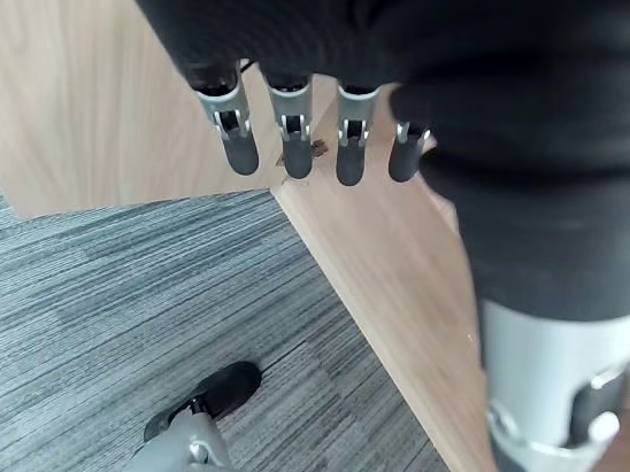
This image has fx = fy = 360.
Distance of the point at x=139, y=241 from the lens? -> 55.6 cm from the camera.
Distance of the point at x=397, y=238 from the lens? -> 67.9 cm from the camera.
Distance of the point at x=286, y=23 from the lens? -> 6.7 cm from the camera.
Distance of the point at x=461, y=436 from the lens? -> 61.2 cm from the camera.
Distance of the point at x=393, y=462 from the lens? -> 60.2 cm from the camera.
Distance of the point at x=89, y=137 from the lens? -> 37.0 cm from the camera.
